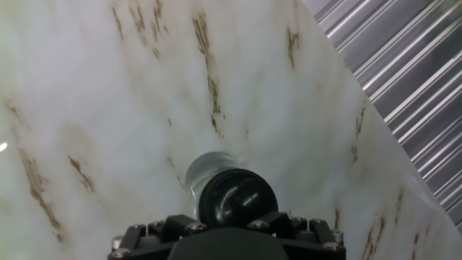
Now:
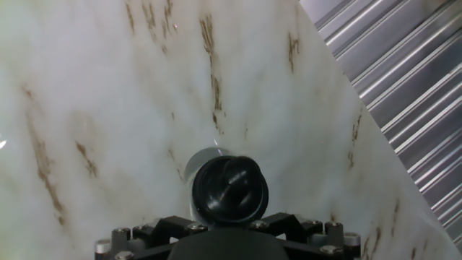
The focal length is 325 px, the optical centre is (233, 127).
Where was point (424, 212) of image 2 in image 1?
[427, 197]
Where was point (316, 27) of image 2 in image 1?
[315, 19]
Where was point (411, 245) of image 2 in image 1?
[414, 231]
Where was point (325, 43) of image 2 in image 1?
[326, 36]
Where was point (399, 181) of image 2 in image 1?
[403, 171]
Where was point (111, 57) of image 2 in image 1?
[99, 65]
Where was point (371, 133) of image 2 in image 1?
[375, 124]
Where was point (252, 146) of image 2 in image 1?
[253, 148]
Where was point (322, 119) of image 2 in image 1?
[324, 115]
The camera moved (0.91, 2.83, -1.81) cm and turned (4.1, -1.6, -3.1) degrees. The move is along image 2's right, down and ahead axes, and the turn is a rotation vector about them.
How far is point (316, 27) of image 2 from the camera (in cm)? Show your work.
In image 1: (315, 19)
Lens distortion: small
With the camera's turn undone = (315, 19) rotated by (-4.1, 1.6, 3.1) degrees = (328, 48)
Shift in y = 48 - 27 = 21 px
Pixels from centre = 48 - 127 = -79 px
Depth = (focal length * move down - pixels from centre * move ahead) / shift = (325 * 2.83 - (-79) * (-1.81)) / 21 = (919.75 - 142.99) / 21 = 776.76 / 21 = 37.0 cm
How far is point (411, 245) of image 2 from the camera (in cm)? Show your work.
In image 1: (414, 231)
Lens distortion: small
With the camera's turn undone = (414, 231) rotated by (-4.1, 1.6, 3.1) degrees = (424, 270)
Shift in y = 270 - 245 = 25 px
Pixels from centre = 270 - 127 = 143 px
Depth = (focal length * move down - pixels from centre * move ahead) / shift = (325 * 2.83 - 143 * (-1.81)) / 25 = (919.75 - (-258.83)) / 25 = 1178.58 / 25 = 47.1 cm
